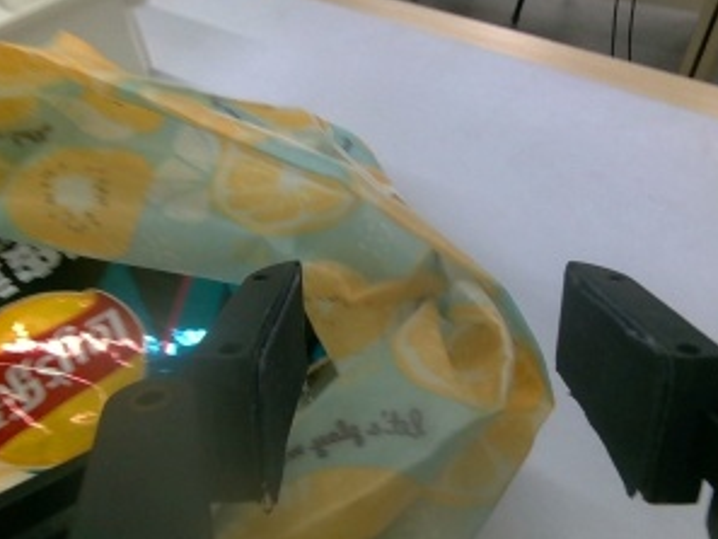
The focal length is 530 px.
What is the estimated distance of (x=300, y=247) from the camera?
0.143 metres

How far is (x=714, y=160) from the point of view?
0.907ft

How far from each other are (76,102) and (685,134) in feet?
1.006

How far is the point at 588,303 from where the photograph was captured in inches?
3.34

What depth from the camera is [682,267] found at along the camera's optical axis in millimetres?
236

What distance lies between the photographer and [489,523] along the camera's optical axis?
0.596 ft

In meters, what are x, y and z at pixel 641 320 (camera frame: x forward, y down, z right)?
(0.074, 0.007, 0.041)

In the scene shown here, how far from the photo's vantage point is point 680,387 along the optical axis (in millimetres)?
66

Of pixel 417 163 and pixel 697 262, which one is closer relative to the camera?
pixel 697 262

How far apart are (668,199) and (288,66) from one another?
275 millimetres

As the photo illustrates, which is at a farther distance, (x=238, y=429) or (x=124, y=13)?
(x=124, y=13)

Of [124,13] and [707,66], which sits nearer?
[124,13]

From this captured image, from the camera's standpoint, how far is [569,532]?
0.579 feet

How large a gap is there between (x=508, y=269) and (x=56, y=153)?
19.0 centimetres

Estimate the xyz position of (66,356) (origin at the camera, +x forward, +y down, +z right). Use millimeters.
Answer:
(164, 27, -89)

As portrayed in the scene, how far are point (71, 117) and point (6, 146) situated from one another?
2.5cm

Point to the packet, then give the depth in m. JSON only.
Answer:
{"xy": [30, 351], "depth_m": 0.164}

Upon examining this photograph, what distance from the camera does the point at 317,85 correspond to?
0.374m
